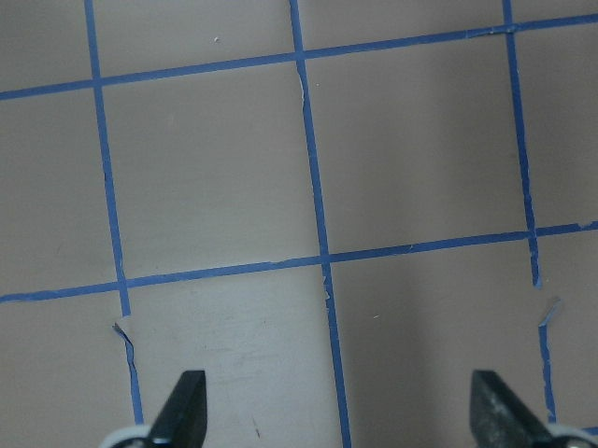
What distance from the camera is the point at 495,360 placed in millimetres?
507

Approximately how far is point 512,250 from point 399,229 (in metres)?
0.134

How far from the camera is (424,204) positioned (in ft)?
1.656

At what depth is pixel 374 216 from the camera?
50.6 cm

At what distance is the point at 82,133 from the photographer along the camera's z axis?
0.509 meters

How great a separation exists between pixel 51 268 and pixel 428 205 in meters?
0.450

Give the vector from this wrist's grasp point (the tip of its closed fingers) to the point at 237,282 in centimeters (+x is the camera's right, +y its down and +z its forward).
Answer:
(-8.7, 0.9, 35.0)

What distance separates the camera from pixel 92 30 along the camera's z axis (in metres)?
0.507

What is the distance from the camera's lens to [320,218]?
50.7cm

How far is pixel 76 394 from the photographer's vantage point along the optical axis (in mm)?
515

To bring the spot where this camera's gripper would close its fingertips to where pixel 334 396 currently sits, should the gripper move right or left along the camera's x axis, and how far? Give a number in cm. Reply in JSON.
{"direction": "right", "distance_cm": 2.6}

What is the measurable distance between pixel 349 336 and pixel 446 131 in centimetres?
26.5

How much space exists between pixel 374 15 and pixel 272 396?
46.1 cm

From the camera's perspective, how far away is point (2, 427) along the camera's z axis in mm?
517

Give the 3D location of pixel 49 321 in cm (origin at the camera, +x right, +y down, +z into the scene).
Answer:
(-29.9, 11.4, 51.4)

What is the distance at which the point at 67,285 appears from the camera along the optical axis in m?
0.513

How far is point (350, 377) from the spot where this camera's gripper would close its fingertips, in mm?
373

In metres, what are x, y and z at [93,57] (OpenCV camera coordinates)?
(-0.244, -0.198, 0.508)

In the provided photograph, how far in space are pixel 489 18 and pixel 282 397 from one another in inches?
19.82

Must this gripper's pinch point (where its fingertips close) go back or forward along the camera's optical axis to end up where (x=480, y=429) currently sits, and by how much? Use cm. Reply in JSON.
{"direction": "back", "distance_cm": 2.3}

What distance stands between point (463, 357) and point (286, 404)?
0.709ft

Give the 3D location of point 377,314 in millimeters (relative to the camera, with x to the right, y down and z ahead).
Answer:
(88, 104, 508)
